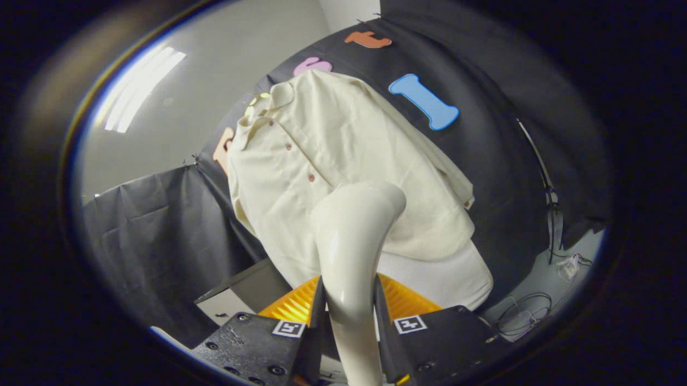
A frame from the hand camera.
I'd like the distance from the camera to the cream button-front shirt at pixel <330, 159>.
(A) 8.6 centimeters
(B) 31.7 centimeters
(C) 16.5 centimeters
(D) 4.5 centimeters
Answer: (B) 31.7 centimeters
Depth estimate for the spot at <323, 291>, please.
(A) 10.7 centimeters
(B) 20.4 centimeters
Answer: (A) 10.7 centimeters
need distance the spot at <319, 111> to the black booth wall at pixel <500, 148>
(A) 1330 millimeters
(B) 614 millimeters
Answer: (B) 614 millimeters
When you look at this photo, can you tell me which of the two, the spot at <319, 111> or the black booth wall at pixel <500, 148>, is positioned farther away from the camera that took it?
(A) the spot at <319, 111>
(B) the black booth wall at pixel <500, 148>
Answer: (B) the black booth wall at pixel <500, 148>
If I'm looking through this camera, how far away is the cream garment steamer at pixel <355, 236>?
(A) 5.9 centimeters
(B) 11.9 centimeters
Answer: (B) 11.9 centimeters
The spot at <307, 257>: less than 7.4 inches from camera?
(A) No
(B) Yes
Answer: (A) No
